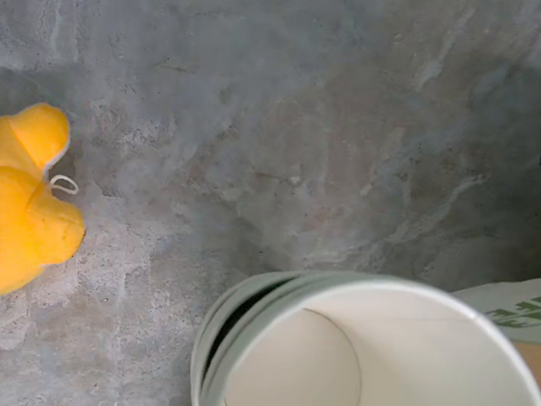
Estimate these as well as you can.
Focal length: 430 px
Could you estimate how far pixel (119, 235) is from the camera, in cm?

Approximately 30.8 cm.

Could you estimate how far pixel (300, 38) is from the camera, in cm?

Approximately 36.0 cm.

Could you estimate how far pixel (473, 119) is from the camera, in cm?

Approximately 37.4 cm.

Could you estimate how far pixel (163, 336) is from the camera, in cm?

Approximately 30.1 cm.

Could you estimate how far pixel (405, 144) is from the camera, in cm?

Approximately 36.0 cm.

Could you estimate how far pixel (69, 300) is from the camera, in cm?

Approximately 29.2 cm.

